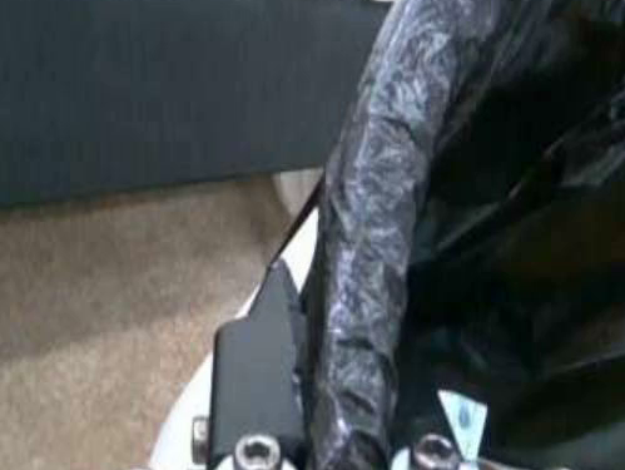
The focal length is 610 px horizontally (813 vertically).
Input: Let me know the depth of the point at (20, 266).
Output: approximately 599 mm
Input: From where this photo was taken, how far away is the point at (130, 141)?
Output: approximately 425 mm
Input: how much deeper in the frame is the point at (82, 291) than the point at (89, 445)
Output: approximately 83 mm
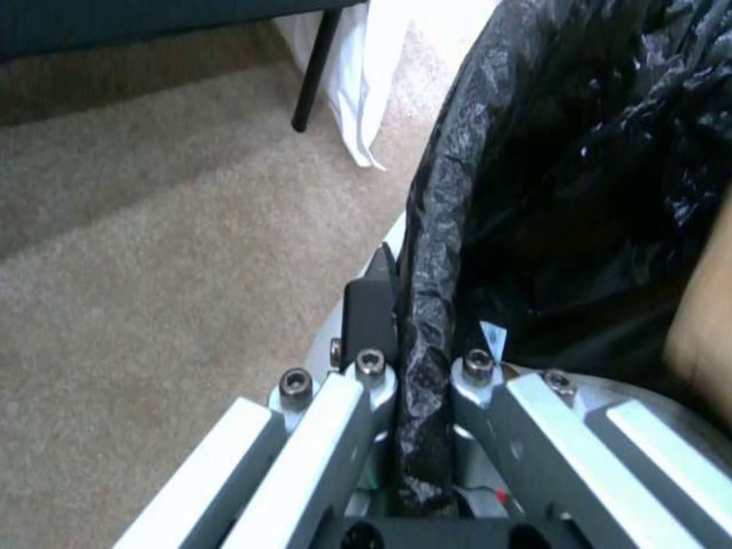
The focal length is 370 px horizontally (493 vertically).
Input: Let me know the depth of the point at (359, 134).
Output: approximately 610 mm
Input: From where this photo was taken, how far away is the point at (271, 159)?
Output: approximately 588 mm
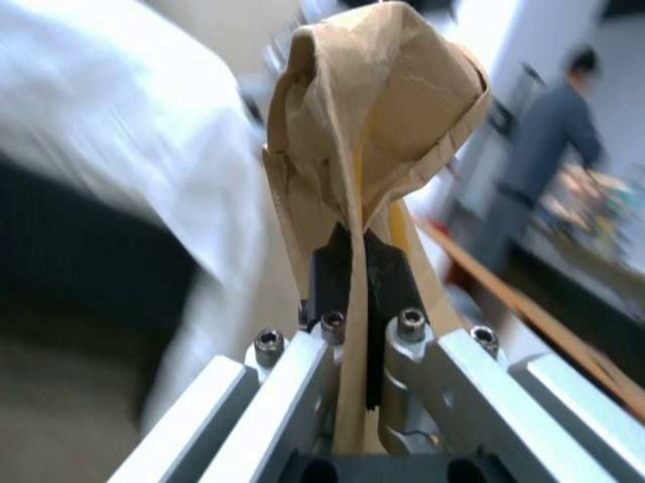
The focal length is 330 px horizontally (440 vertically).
Input: Let me know the depth of the point at (159, 245).
Output: approximately 532 mm
Input: From where this photo was taken, how far away is the point at (570, 127)?
Output: approximately 2059 mm
